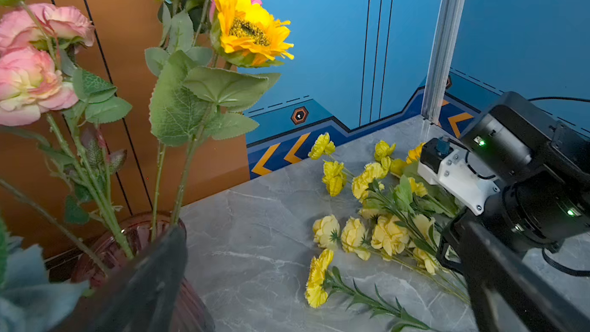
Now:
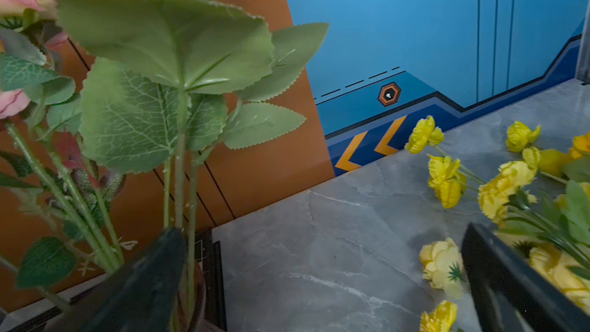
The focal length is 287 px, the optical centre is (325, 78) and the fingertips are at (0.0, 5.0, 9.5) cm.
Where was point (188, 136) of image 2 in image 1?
[203, 127]
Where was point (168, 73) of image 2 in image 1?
[212, 95]
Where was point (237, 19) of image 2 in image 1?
[259, 78]
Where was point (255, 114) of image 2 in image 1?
[230, 120]
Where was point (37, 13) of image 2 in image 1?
[80, 38]
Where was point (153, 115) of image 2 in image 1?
[185, 115]
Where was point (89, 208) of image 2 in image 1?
[96, 178]
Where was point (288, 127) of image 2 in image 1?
[247, 129]
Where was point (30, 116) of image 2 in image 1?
[70, 109]
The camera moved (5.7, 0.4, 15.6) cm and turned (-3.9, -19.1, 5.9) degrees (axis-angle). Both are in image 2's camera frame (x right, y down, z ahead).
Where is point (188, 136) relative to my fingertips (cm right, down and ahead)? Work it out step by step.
In image 1: (203, 127)
Lens distortion: small
Without the rotation = (203, 127) rotated by (3.9, 19.1, -5.9) degrees = (310, 111)
Disparity in x = 310 - 188 = 122 px
Pixels from centre = 310 - 325 = -15 px
Depth = (focal length * move right - pixels from centre * move ahead) / disparity = (287 * 5.7 - (-15) * 15.6) / 122 = (1635.9 - (-234)) / 122 = 1869.9 / 122 = 15.3 cm
Right of the camera: about -7.3 cm
Down from the camera: about 2.9 cm
Offset = (right, down, depth) - fingertips = (-7.3, 2.9, 15.3) - (0.0, 5.0, 9.5) = (-7.3, -2.1, 5.8) cm
Between the fingers? no
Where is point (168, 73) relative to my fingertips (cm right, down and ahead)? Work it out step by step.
In image 1: (212, 95)
Lens distortion: small
Without the rotation = (212, 95) rotated by (3.9, 19.1, -5.9) degrees = (314, 81)
Disparity in x = 314 - 168 = 146 px
Pixels from centre = 314 - 325 = -11 px
Depth = (focal length * move right - pixels from centre * move ahead) / disparity = (287 * 5.7 - (-11) * 15.6) / 146 = (1635.9 - (-171.6)) / 146 = 1807.5 / 146 = 12.4 cm
Right of the camera = (x - centre x) * depth / focal length = (168 - 325) * 12.4 / 287 = -6.8 cm
Down from the camera = (y - centre y) * depth / focal length = (73 - 78) * 12.4 / 287 = -0.2 cm
Offset = (right, down, depth) - fingertips = (-6.8, -0.2, 12.4) - (0.0, 5.0, 9.5) = (-6.8, -5.2, 2.9) cm
Between the fingers? no
